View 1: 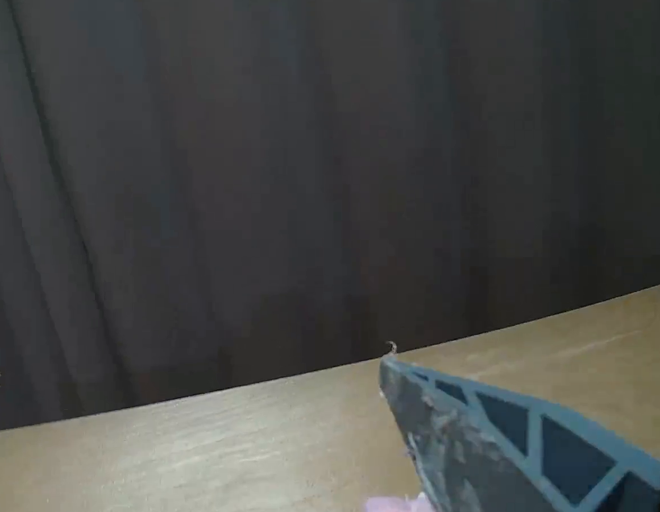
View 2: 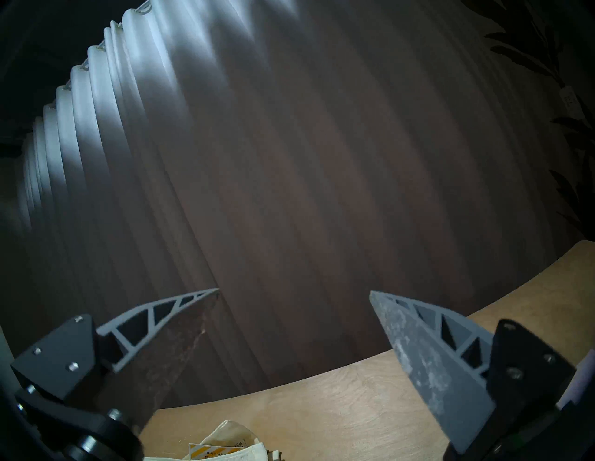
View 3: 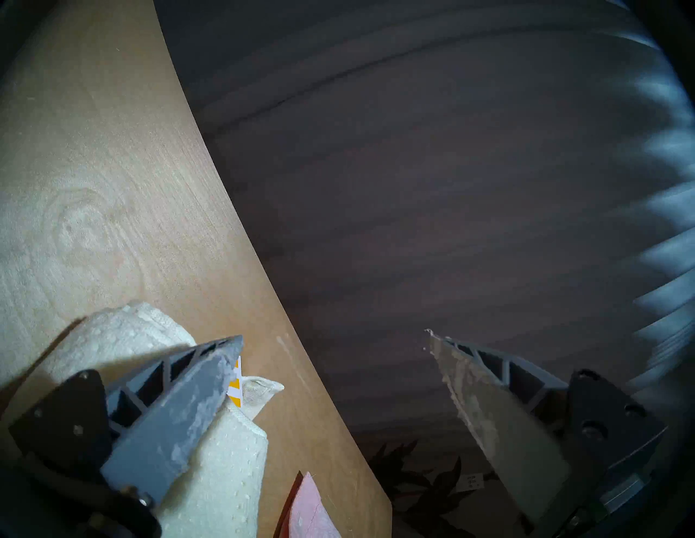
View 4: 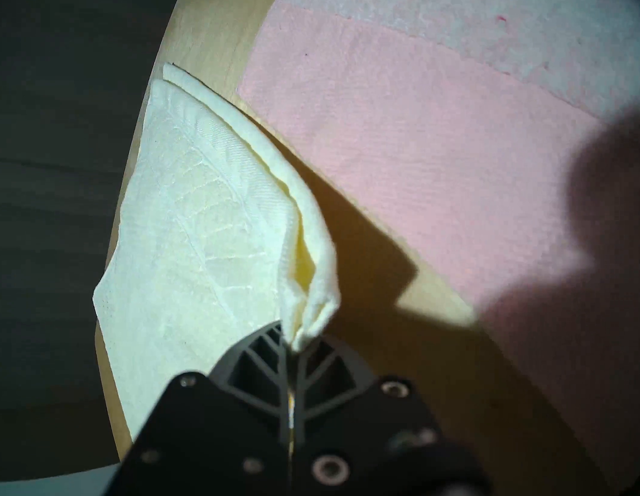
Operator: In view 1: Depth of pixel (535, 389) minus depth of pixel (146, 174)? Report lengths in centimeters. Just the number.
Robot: -50.0
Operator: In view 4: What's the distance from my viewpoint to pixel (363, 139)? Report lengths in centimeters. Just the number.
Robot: 10.4
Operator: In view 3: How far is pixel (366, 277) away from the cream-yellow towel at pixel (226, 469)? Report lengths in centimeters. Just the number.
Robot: 83.2
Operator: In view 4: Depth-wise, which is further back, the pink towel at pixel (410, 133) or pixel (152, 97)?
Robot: pixel (152, 97)
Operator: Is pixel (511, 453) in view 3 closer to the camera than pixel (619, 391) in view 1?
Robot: Yes.
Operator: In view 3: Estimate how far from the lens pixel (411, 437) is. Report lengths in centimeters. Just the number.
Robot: 129.4
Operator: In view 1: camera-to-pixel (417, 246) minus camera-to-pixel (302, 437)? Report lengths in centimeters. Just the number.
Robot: 65.8
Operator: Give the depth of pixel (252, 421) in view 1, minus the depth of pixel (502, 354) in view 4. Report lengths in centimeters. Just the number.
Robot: 28.5
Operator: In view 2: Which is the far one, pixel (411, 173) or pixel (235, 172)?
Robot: pixel (235, 172)
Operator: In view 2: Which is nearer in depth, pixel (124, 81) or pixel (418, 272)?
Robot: pixel (418, 272)
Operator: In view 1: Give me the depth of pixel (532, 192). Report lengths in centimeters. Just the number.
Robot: 100.0
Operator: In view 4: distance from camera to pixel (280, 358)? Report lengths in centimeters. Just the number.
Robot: 8.9
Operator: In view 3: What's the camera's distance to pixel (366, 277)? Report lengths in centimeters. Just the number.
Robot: 95.0
